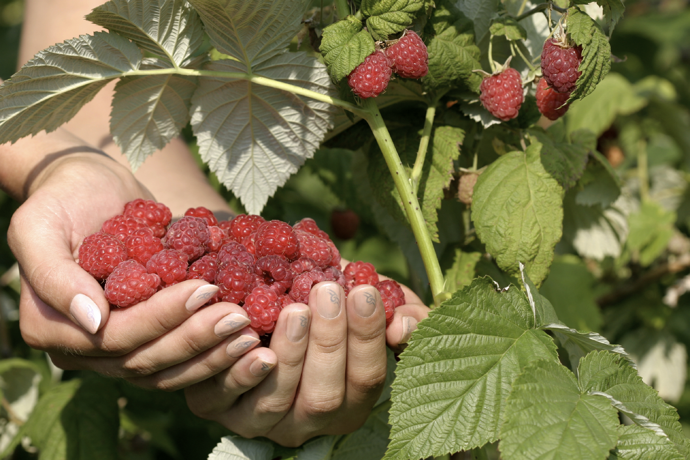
* **depth of the red raspberry at 130,284 (centimetres):** 34.5
* **camera-to-handful of raspberries at 222,260 distance (centimetres):** 35.9
* **the green leaf at 461,371 camera depth (centimetres):** 31.5
* **the spot at 275,15 z distance from camera (centimetres):** 35.0
* **measured depth of the spot at 482,333 (centimetres):** 32.0
* **range to the spot at 100,321 (centimetres):** 33.5
* **range to the spot at 115,14 (centimetres):** 34.4
* **true distance the spot at 115,14 to the green leaf at 461,371 (centimetres):** 21.0
